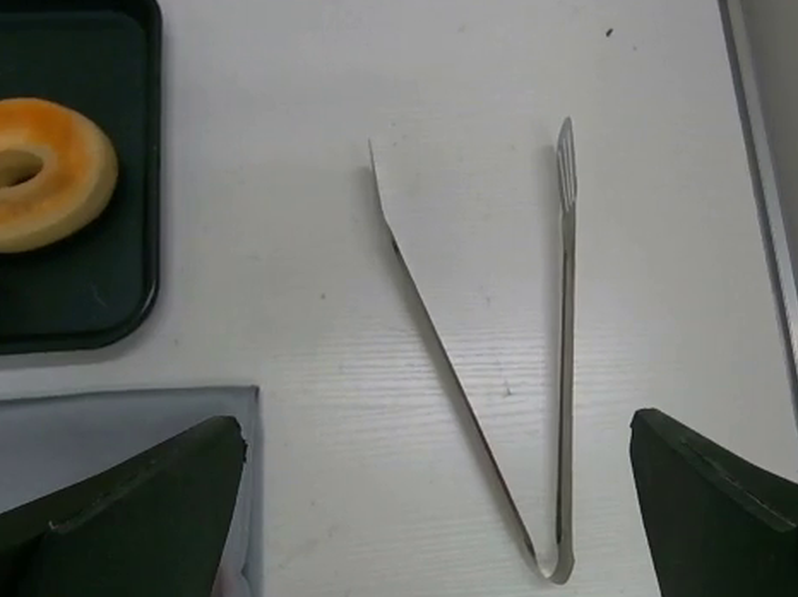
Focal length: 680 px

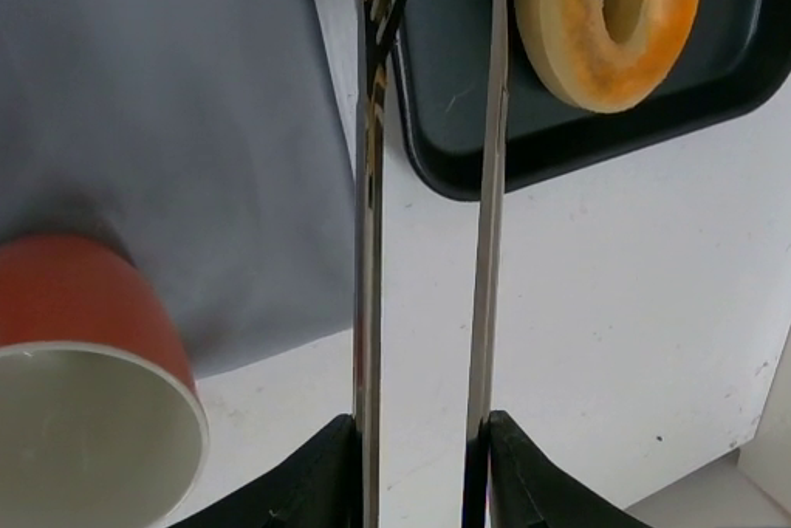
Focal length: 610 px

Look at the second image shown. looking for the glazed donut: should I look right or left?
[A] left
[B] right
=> [B] right
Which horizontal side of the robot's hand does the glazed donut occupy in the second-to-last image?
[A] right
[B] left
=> [B] left
